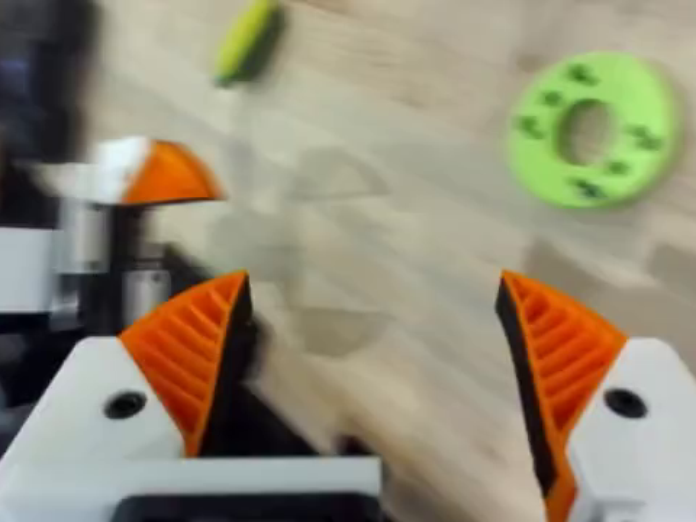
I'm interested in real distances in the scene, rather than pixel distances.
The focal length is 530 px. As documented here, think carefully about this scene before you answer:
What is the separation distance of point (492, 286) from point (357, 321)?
5.18 inches

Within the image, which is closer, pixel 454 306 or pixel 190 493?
pixel 190 493

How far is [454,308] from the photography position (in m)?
0.40

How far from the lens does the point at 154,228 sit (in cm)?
64.6

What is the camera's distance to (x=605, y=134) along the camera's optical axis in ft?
1.01

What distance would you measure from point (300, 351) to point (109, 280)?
19.4 cm

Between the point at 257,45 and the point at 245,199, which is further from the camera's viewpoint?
the point at 245,199

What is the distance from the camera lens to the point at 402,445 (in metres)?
0.45

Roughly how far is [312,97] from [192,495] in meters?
0.39

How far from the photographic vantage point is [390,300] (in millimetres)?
433

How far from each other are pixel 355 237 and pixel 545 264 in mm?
160

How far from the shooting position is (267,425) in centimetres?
55.5

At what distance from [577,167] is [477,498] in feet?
0.85

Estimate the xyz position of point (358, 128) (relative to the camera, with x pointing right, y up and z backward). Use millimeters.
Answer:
(9, 107, -426)

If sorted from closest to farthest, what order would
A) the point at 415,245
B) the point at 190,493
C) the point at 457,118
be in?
the point at 190,493, the point at 457,118, the point at 415,245

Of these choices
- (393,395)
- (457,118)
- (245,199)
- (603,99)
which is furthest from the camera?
(245,199)

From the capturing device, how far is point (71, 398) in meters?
0.14

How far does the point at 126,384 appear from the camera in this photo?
0.14m

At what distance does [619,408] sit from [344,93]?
1.230 ft

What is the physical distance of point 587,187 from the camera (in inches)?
12.09

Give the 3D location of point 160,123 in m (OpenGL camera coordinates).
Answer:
(-0.213, 0.156, -0.605)

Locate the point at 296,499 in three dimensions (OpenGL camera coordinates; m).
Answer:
(-0.010, -0.048, -0.109)

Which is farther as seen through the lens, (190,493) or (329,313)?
(329,313)
